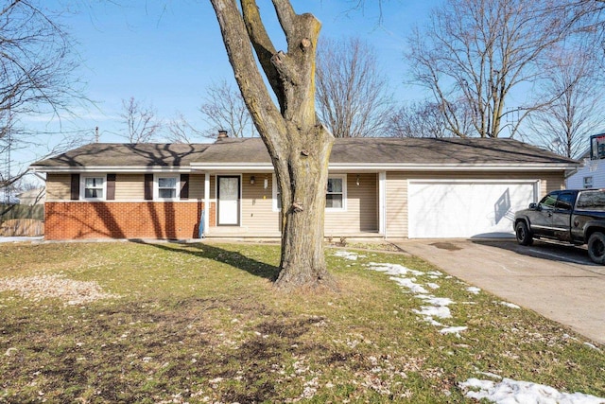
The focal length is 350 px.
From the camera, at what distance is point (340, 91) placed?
27.4 m

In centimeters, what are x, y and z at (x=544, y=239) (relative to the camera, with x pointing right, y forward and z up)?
(739, 1073, -116)

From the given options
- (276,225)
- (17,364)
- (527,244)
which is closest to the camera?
(17,364)

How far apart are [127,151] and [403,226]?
454 inches

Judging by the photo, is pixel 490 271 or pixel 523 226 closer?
pixel 490 271

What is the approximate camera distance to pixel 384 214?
12312mm

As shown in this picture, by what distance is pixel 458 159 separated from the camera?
40.3ft

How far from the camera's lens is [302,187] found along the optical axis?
5.12 meters

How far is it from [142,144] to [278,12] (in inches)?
510

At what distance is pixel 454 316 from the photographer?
4.32 metres

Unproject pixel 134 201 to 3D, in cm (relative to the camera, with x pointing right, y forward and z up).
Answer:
(-603, 1260, 3)

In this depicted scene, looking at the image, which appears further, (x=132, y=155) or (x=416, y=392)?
(x=132, y=155)

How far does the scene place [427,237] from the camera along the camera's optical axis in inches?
488

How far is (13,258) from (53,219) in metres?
4.58

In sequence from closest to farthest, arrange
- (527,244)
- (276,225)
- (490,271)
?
(490,271) < (527,244) < (276,225)

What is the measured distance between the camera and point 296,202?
5098 mm

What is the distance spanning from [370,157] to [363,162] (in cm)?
65

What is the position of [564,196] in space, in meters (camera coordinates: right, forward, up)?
(6.82, 9.12, 0.15)

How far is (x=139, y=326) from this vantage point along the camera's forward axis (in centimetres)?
388

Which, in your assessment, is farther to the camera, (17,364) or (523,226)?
(523,226)

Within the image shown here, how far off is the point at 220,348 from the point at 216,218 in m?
10.1

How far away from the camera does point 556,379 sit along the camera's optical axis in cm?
277

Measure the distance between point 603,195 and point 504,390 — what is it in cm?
816
